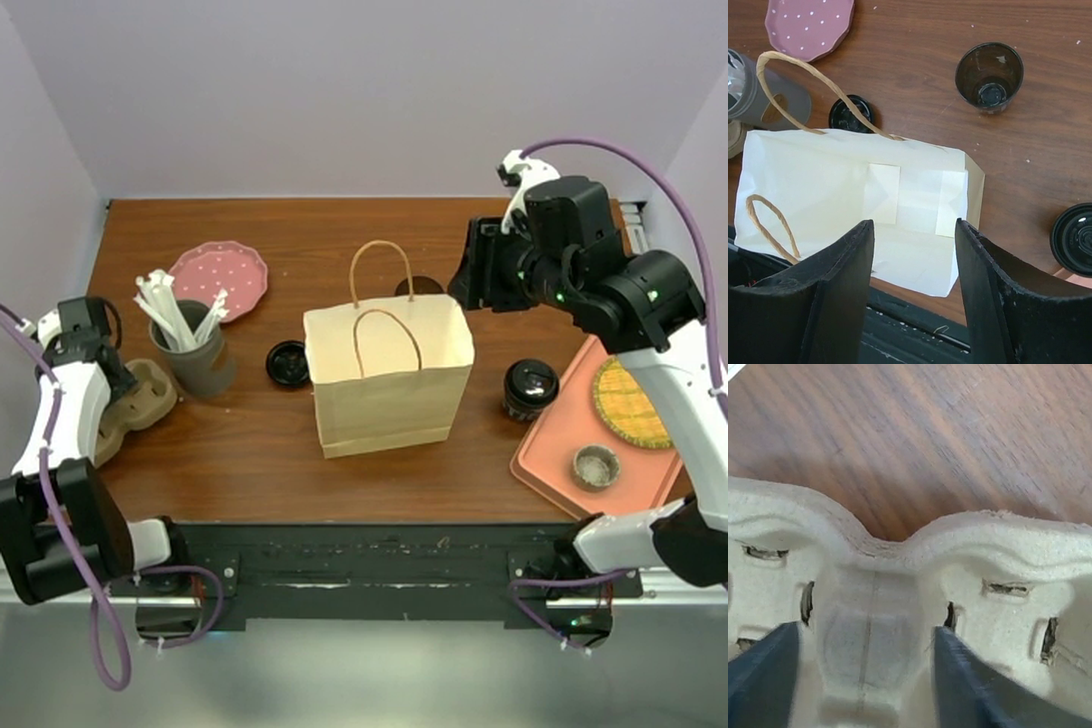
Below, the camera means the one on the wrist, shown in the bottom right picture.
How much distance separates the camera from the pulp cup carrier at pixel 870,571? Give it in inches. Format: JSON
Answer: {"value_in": 5.3}
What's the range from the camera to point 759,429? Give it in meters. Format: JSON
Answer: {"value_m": 0.214}
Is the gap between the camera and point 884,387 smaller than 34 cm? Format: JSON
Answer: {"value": true}
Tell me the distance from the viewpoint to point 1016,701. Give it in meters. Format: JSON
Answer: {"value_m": 0.085}
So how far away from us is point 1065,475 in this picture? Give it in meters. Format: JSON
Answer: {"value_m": 0.211}
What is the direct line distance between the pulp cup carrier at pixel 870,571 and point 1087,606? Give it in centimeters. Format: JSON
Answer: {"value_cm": 8.2}
